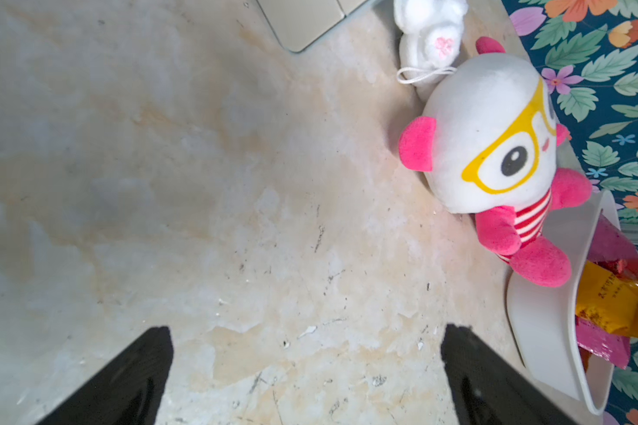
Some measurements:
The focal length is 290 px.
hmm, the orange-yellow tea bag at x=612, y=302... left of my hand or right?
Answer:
Right.
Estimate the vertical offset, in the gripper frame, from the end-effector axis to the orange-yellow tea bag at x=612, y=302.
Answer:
14.3 cm down.
